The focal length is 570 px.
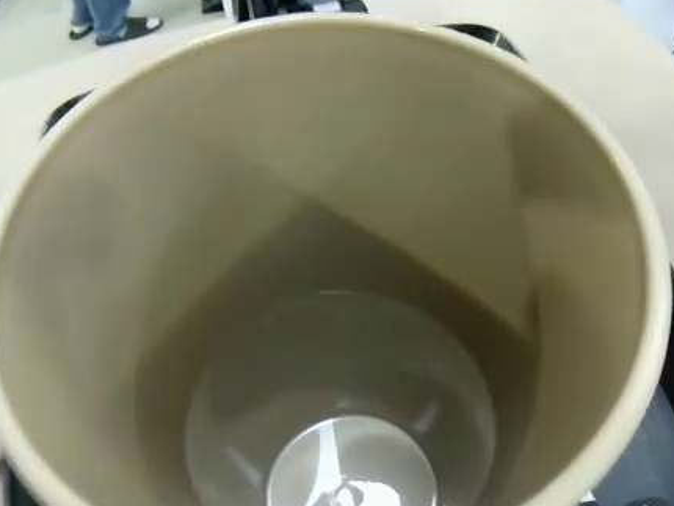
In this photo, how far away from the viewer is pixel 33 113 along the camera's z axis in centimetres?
36.7

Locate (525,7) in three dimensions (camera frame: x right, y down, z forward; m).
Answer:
(0.153, -0.205, 0.423)

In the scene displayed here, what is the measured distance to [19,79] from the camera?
1.314 ft

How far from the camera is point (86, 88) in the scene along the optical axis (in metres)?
0.377

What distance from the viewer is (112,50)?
0.407 metres

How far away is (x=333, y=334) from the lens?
153 mm

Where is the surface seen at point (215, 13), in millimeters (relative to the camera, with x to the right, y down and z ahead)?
(-521, -1002, 2212)

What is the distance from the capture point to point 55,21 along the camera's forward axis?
2312mm

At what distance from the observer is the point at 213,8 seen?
2224mm

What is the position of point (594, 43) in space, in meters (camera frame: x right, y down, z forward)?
(0.197, -0.165, 0.389)

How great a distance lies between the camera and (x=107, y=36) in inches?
83.76

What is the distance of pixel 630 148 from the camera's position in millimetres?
316
